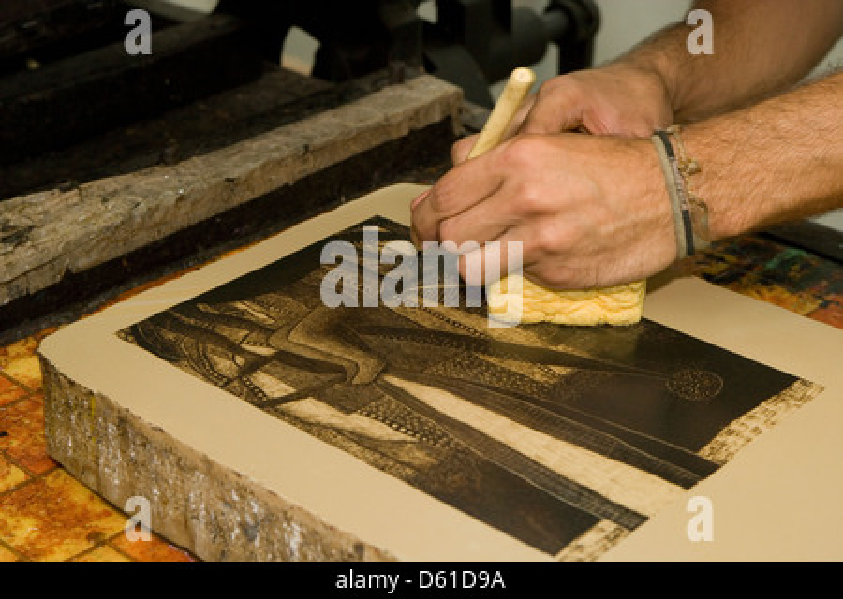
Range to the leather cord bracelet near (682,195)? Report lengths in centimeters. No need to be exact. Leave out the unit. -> 77
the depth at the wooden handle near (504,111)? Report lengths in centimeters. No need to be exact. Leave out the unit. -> 78
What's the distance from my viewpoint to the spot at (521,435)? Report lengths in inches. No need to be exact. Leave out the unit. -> 28
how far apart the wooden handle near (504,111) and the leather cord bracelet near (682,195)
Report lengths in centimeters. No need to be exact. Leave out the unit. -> 9
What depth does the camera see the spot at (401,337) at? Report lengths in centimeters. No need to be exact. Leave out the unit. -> 79
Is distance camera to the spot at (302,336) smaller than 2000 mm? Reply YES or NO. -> YES
